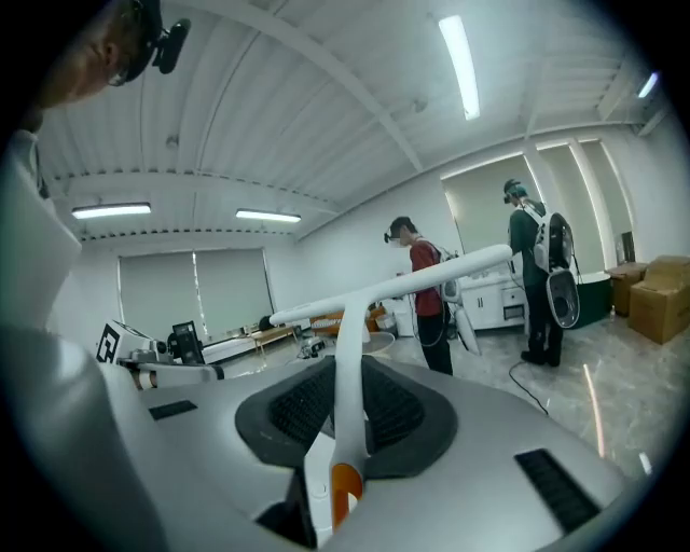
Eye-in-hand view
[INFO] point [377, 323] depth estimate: 9.1 feet.
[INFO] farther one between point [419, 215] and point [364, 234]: Point [364, 234].
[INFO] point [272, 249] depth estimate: 14.0 feet.
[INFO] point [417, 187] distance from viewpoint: 8.6 feet.
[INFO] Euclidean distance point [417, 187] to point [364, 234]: 4.6 feet.
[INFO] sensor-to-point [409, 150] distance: 6.0 feet.
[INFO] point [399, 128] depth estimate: 5.3 feet.
